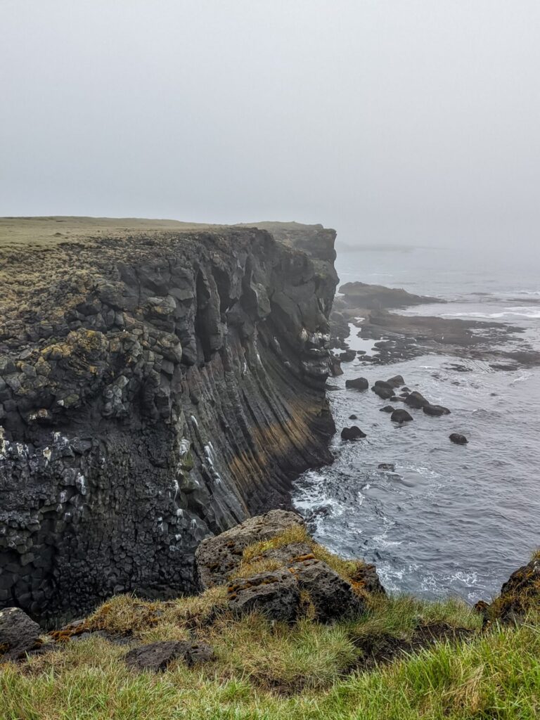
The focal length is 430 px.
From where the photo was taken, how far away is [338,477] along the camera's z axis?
1217 inches

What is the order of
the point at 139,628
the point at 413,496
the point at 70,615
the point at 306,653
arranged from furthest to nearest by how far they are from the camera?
the point at 413,496
the point at 70,615
the point at 139,628
the point at 306,653

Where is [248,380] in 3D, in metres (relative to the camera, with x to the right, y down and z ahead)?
(-1.58, 1.53, 31.81)

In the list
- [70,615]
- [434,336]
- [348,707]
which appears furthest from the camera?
[434,336]

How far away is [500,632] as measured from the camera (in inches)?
184

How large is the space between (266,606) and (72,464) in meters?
11.5

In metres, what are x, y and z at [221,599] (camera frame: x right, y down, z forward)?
(-0.93, 4.60, 8.30)

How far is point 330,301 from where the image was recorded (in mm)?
52594

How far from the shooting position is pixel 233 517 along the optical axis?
2230 centimetres

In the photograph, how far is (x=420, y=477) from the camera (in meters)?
31.1

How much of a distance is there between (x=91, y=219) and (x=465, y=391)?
43.9 metres

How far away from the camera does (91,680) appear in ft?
15.7

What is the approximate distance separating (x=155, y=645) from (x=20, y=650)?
2.73m

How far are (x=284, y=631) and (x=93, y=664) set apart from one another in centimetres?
308

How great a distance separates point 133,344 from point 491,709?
17.9m

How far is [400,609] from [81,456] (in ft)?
43.0

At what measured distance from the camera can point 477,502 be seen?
1102 inches

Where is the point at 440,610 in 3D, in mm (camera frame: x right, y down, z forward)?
(3387, 4979, 8586)

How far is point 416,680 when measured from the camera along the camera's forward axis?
4059 mm

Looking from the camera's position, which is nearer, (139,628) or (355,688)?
(355,688)

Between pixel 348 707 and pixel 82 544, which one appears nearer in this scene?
pixel 348 707

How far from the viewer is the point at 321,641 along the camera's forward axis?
22.8 ft

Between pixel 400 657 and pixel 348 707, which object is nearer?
pixel 348 707
